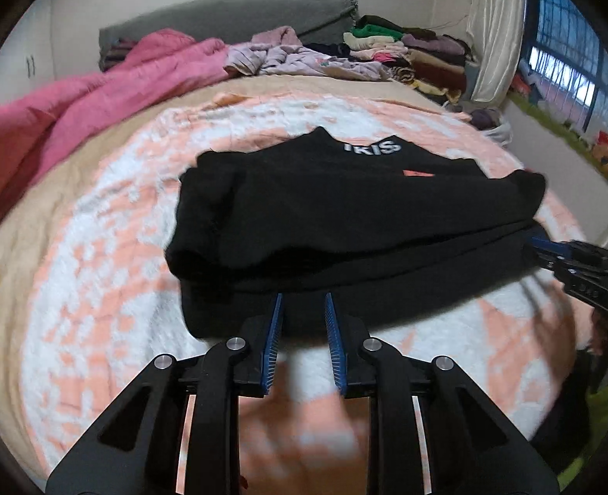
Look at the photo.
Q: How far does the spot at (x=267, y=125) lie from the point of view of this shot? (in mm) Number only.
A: 355
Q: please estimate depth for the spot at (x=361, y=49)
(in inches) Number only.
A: 49.5
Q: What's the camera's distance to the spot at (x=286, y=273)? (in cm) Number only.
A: 15.2
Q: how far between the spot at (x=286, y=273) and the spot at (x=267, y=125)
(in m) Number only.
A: 0.302
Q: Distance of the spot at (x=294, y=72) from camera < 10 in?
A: no
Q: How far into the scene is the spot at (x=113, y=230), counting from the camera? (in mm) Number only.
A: 189
